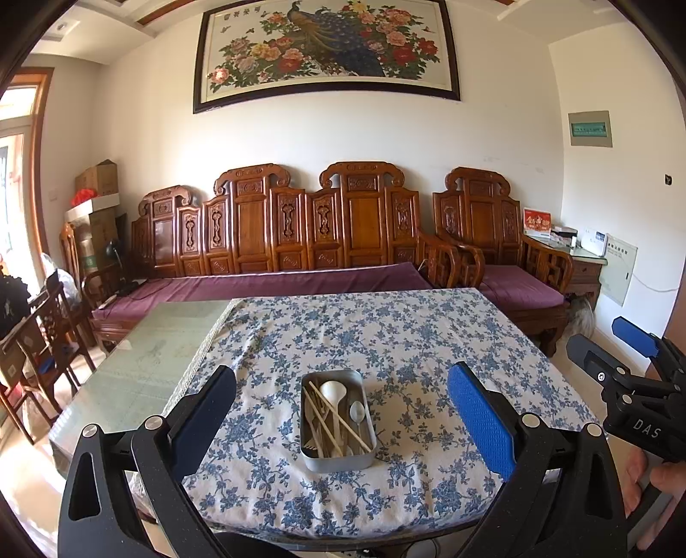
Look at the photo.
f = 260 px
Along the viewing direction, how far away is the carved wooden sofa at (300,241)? 62.5 in or so.
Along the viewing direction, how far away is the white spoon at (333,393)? 19.3 in or so.
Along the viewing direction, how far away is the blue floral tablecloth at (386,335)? 29.1 in or so.
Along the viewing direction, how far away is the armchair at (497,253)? 62.7 in or so.
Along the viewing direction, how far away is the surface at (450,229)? 62.3 in or so.
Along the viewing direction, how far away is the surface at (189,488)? 11.8 in or so.
